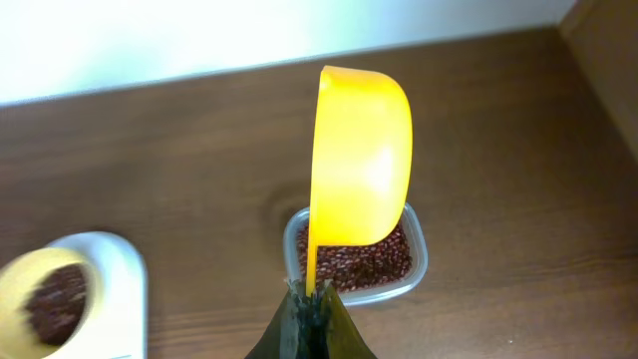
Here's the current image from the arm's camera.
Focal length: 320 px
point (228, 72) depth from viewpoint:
22.7 in
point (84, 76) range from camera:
20.8 in
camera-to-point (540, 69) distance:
22.3 in
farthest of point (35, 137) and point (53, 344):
point (35, 137)
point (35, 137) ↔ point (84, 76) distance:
5.4 in
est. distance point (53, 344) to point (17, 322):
1.9 in
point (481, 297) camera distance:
16.7 in
